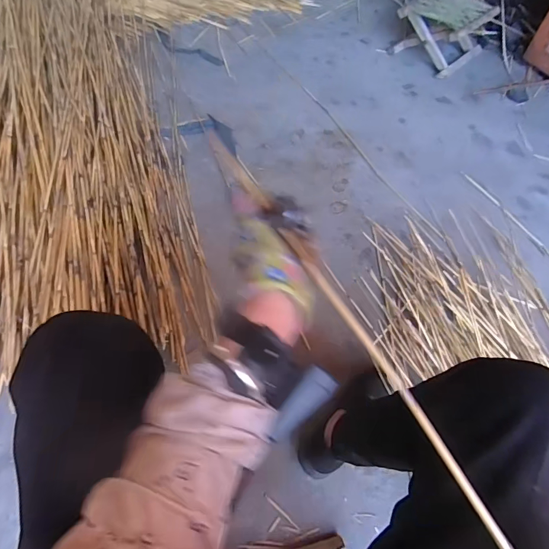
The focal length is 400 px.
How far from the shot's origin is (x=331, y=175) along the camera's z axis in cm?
114.7

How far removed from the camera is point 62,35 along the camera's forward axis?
1217 millimetres

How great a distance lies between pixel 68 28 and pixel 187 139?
1.724ft

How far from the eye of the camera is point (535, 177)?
1121 mm

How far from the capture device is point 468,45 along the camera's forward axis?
1360mm

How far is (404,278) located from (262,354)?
63.2 centimetres

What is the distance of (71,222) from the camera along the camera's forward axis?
2.859 ft

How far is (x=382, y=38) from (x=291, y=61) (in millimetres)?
363

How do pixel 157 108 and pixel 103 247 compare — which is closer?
pixel 103 247

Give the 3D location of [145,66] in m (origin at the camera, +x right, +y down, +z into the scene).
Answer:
(-0.410, -0.667, 1.270)

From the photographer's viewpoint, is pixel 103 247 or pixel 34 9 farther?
pixel 34 9

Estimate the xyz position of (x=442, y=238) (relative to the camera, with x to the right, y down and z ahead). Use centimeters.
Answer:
(42.1, -9.0, 98.8)

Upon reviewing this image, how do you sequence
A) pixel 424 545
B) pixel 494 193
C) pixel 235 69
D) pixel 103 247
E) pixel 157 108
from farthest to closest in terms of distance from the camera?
pixel 235 69
pixel 157 108
pixel 494 193
pixel 103 247
pixel 424 545

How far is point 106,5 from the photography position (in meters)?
1.363

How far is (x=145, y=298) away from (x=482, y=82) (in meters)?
1.251

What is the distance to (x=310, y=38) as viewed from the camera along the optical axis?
1.412 m

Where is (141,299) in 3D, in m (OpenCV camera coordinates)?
(-0.283, 0.054, 0.861)

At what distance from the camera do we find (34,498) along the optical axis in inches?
15.07

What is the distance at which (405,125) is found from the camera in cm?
121.5

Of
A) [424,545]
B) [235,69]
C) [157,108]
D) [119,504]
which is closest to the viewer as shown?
[119,504]

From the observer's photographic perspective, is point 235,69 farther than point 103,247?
Yes

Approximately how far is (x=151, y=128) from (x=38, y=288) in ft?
1.851

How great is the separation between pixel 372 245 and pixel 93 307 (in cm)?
63.0
